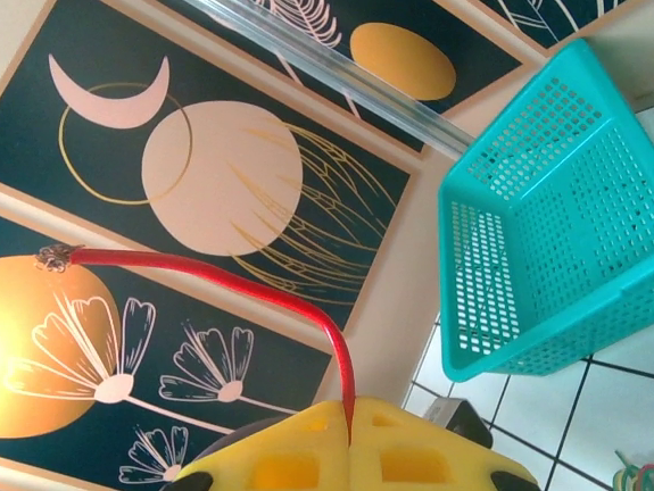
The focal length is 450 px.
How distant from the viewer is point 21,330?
63.6 centimetres

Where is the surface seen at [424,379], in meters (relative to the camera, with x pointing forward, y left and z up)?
(0.676, -0.150, -0.204)

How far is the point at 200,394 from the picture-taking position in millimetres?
703

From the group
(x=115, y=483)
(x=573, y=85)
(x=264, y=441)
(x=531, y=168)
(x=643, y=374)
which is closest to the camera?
(x=264, y=441)

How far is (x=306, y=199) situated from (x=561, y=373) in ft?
1.531

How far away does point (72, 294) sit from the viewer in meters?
0.656

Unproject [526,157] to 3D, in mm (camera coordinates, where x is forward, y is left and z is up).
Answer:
(616, -276, 122)

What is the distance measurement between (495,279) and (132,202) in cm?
53.3

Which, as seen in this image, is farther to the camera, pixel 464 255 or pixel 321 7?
pixel 321 7

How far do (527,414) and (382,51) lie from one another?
0.546 m

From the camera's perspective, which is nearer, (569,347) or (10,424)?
(569,347)

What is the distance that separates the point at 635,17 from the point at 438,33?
22.9 centimetres

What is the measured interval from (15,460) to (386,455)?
76.9cm

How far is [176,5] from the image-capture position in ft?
2.331

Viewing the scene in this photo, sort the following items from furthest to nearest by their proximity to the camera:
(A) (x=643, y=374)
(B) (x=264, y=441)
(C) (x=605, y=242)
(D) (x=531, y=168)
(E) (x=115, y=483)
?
(E) (x=115, y=483) → (D) (x=531, y=168) → (C) (x=605, y=242) → (A) (x=643, y=374) → (B) (x=264, y=441)

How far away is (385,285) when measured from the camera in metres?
0.785

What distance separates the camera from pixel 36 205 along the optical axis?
2.133ft

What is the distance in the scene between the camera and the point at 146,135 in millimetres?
695

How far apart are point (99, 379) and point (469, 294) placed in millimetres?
541

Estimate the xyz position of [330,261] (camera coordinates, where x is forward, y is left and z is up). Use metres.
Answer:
(0.769, -0.006, -0.029)

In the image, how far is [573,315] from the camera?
1.104ft

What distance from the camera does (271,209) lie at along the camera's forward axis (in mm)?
747

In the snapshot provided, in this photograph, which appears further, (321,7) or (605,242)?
(321,7)
